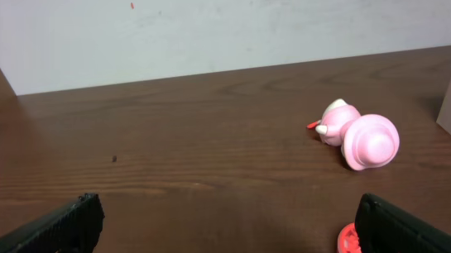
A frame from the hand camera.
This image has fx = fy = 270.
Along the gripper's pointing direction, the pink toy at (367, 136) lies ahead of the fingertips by 0.182 m.
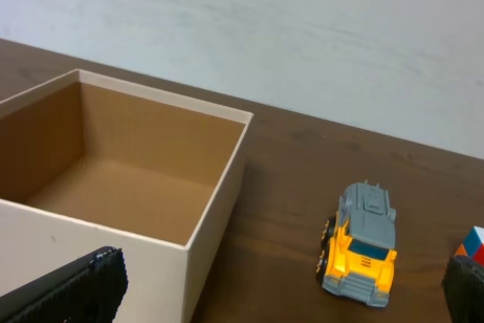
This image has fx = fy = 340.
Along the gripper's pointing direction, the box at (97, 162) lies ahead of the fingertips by 0.270 m.
